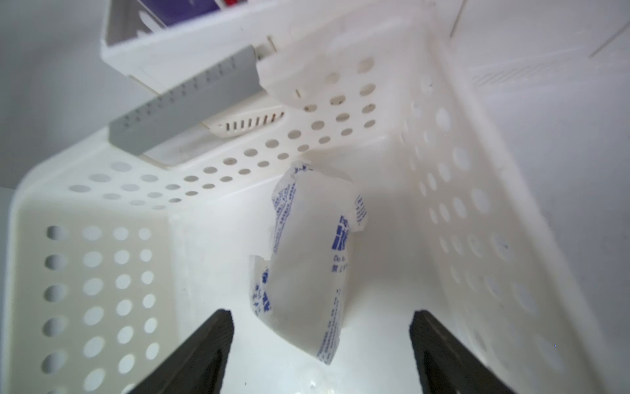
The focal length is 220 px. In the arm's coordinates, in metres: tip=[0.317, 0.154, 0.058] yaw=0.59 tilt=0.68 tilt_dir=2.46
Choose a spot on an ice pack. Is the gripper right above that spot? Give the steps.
Ice pack: pixel (306, 259)
Where the gripper would land: (323, 314)
Error right in the picture: about -0.008 m
Error up in the picture: about 0.024 m
Picture right, in the arm's axes = (cos(yaw), sin(yaw)) = (cos(0.59), sin(0.59)) = (0.831, 0.556)
Picture up, in the arm's axes = (-sin(yaw), cos(yaw)) = (-0.556, 0.831)
Move = error right * picture right + error up * picture up = -0.008 * (0.831, 0.556) + 0.024 * (-0.556, 0.831) = (-0.020, 0.015) m
Target = tip + move = (0.317, 0.154) + (-0.020, 0.015) = (0.297, 0.169) m
Distance to move = sqrt((-0.020)^2 + 0.015^2) = 0.025 m
Lined up (within 0.02 m)? 0.025 >= 0.02, so no
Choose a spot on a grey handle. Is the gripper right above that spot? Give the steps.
Grey handle: pixel (184, 109)
Where the gripper would land: (323, 314)
Error right in the picture: about -0.060 m
Error up in the picture: about 0.087 m
Picture right, in the arm's axes = (cos(yaw), sin(yaw)) = (cos(0.59), sin(0.59)) = (0.831, 0.556)
Picture up, in the arm's axes = (-sin(yaw), cos(yaw)) = (-0.556, 0.831)
Move = error right * picture right + error up * picture up = -0.060 * (0.831, 0.556) + 0.087 * (-0.556, 0.831) = (-0.098, 0.039) m
Target = tip + move = (0.317, 0.154) + (-0.098, 0.039) = (0.219, 0.193) m
Distance to move = sqrt((-0.098)^2 + 0.039^2) = 0.105 m
Lined up (within 0.02 m)? 0.105 >= 0.02, so no
